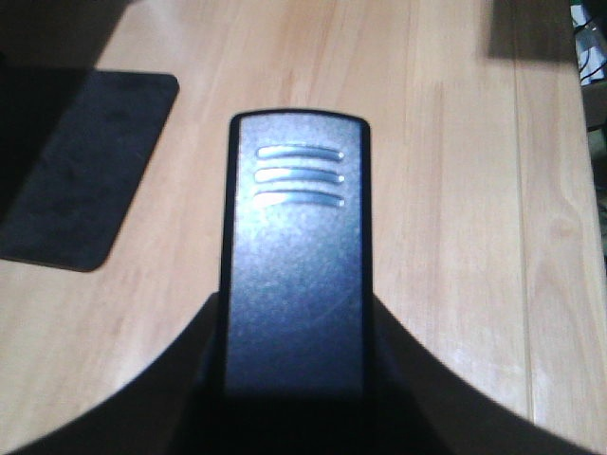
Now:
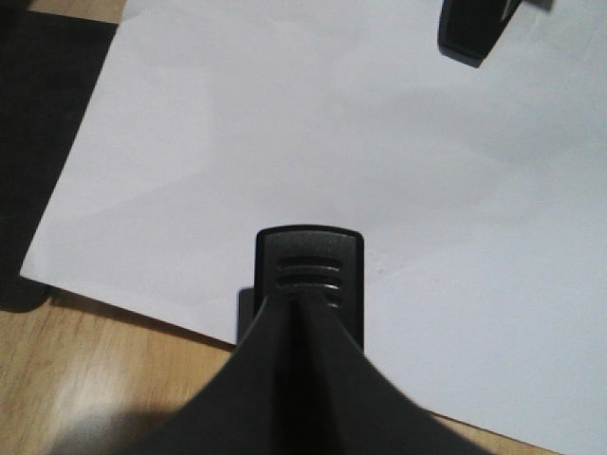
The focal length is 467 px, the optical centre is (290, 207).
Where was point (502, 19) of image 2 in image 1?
moved
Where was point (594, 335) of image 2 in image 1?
[499, 278]
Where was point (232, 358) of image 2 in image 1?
on the gripper
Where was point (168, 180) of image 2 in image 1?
[188, 181]
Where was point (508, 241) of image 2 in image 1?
[436, 210]
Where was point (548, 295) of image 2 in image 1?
[464, 249]
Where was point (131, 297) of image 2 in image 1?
[161, 262]
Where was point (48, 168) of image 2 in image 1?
[109, 177]
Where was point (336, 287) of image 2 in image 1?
moved
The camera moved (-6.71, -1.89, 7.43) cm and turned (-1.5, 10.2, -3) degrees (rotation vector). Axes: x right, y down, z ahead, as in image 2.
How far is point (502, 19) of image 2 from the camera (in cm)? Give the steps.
Match in image 1: it moved, so can't triangulate
Depth by eye: about 19.0 cm
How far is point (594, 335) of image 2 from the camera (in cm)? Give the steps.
Match in image 1: (499, 278)
Lens distortion: small
With the camera's turn undone = (499, 278) rotated by (1.5, -10.2, 3) degrees = (402, 270)
Disparity in x = 402 - 594 = -192 px
Pixels from centre = 402 - 290 = 112 px
Depth = (focal length * move right - pixels from centre * move ahead) / disparity = (467 * (-6.71) - 112 * 7.43) / (-192) = (-3133.57 - 832.16) / (-192) = -3965.73 / (-192) = 20.7 cm
